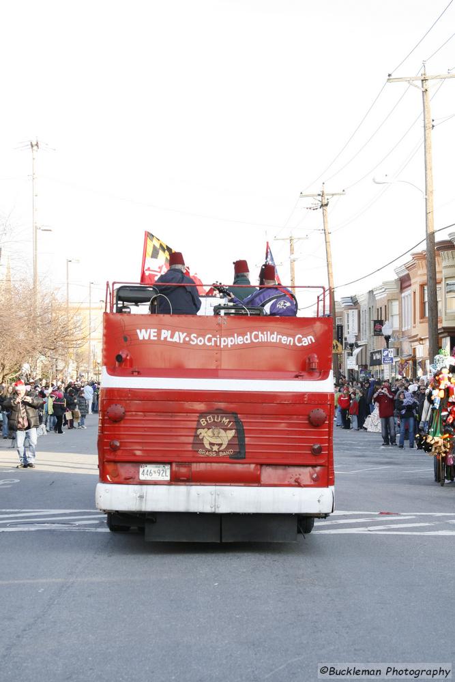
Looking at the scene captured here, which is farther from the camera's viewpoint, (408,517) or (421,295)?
(421,295)

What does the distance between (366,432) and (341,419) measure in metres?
3.47

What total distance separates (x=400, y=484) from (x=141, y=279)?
7318 millimetres

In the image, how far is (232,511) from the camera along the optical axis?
29.3ft

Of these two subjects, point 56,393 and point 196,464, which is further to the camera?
point 56,393

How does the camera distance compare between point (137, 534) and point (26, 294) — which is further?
point (26, 294)

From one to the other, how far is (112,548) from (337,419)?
115ft

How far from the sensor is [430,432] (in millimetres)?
16547

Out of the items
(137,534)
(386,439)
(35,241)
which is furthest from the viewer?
(35,241)

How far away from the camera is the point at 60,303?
49938 millimetres

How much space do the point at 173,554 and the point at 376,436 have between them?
25953mm

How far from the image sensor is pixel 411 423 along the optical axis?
1115 inches

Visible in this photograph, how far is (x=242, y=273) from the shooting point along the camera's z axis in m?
11.7

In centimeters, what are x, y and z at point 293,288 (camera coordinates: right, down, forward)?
(71, -57, 1002)

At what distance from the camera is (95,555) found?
9.22 metres

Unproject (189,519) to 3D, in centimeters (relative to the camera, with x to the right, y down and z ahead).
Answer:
(-38, 180, 941)

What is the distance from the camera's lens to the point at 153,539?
934 cm

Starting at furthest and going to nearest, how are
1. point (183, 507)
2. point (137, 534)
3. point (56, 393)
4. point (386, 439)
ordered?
point (56, 393) → point (386, 439) → point (137, 534) → point (183, 507)

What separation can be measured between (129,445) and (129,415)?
28 cm

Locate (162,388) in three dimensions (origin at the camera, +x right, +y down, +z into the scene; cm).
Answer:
(-64, 46, 907)

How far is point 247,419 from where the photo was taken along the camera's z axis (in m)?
9.10

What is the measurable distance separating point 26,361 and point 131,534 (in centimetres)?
2931

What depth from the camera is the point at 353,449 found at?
27250 mm
